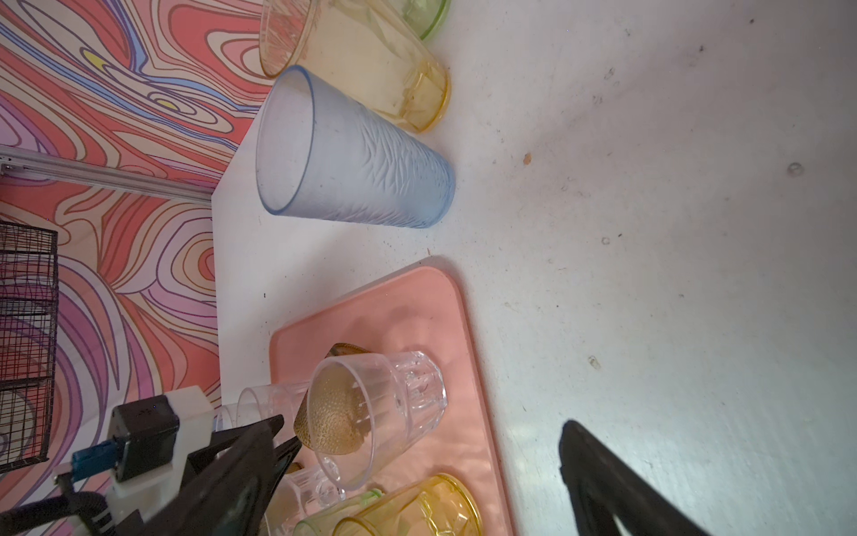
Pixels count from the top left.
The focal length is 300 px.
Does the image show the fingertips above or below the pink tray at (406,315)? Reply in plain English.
In the image, the fingertips are below the pink tray at (406,315).

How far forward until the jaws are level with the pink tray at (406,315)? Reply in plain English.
Ignoring sideways offset, the pink tray at (406,315) is ahead of the fingertips along the gripper's axis by 18.1 centimeters.

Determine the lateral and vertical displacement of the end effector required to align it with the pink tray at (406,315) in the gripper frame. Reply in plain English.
Aligning the claw with the pink tray at (406,315) in the gripper's frame takes 0.2 centimeters left and 8.4 centimeters down.

